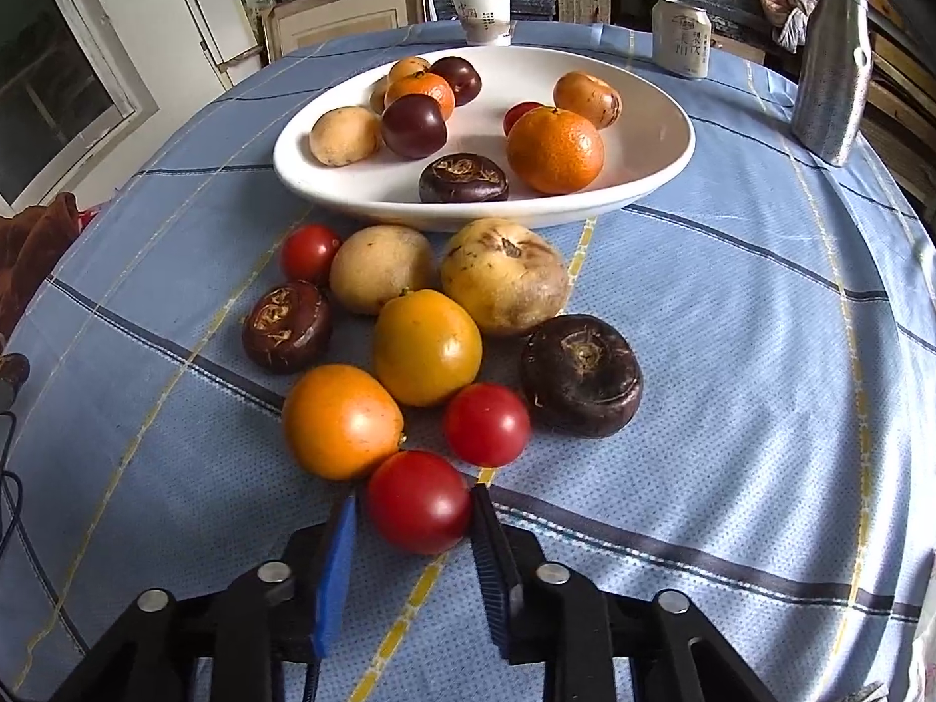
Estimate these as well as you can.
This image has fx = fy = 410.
The span of the red tomato seen at 418,502 from edge to edge is three centimetres.
The camera is separated from the red tomato seen at 418,502 by eleven centimetres.
The direct distance between the white oval bowl seen at 645,138 and the red tomato seen at 418,502 works out to twenty-four centimetres.
